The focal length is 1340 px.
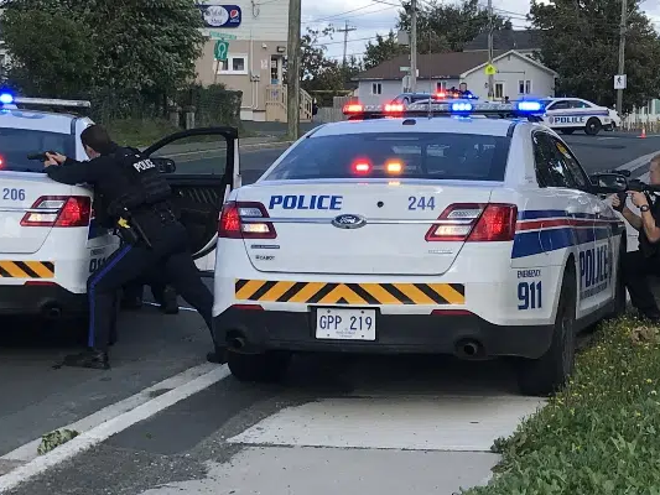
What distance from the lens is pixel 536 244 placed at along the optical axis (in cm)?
709

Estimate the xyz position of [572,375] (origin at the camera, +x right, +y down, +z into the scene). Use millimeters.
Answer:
(1399, 739, 7725)

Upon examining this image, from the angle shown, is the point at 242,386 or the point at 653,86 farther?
the point at 653,86

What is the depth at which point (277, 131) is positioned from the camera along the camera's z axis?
45166 millimetres

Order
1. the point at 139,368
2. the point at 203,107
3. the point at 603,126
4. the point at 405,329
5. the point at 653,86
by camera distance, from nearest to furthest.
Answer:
1. the point at 405,329
2. the point at 139,368
3. the point at 203,107
4. the point at 603,126
5. the point at 653,86

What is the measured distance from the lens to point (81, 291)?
8.31 m

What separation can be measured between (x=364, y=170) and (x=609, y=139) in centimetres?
3441

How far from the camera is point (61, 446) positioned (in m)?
6.36

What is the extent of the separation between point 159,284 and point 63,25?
2235cm

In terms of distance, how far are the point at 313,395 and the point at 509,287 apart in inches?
57.9

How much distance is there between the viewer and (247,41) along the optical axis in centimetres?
6217

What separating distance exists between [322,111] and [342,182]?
5855 centimetres

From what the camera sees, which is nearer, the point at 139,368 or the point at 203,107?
the point at 139,368

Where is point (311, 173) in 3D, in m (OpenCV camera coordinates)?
(-0.10, -0.41, 7.45)

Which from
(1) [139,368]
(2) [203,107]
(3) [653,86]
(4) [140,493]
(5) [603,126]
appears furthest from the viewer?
(3) [653,86]

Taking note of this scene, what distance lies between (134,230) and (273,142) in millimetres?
29292

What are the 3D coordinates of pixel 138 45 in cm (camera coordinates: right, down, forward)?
(-537, -566, 3730)

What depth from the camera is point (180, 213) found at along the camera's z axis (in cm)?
1012

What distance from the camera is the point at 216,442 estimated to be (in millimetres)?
6535

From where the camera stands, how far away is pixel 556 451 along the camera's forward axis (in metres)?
5.77

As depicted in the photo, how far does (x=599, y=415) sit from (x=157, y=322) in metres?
4.72

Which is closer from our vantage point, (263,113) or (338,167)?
(338,167)

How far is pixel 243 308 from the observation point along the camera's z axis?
6.97 meters
